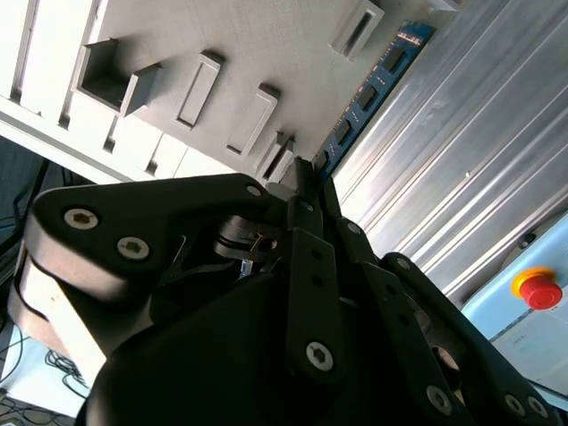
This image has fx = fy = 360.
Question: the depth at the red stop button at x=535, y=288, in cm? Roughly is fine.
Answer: 30

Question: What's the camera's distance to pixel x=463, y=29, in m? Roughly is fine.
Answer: 0.25

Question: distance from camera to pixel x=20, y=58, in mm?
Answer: 269

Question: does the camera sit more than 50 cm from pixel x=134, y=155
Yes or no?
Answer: No.

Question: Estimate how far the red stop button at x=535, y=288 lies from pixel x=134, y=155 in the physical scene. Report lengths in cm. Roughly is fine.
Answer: 36

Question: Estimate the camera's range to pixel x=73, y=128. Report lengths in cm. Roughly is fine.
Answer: 30

